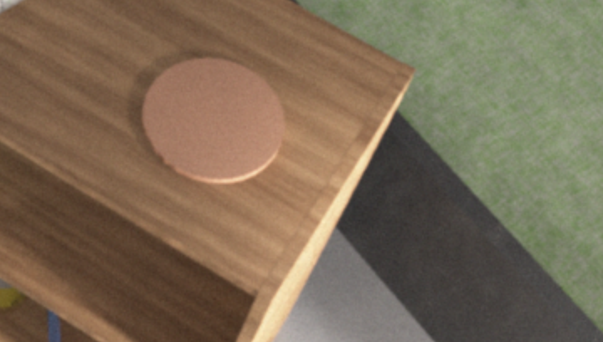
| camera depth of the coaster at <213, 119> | 75cm. |
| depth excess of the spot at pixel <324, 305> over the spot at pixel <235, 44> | 38cm. |
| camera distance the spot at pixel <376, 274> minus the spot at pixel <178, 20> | 41cm. |
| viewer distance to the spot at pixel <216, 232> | 72cm. |
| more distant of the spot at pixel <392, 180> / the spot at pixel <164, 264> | The spot at pixel <392, 180>. |
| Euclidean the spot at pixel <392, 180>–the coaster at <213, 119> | 37cm. |
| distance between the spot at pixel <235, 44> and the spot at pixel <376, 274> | 46cm. |
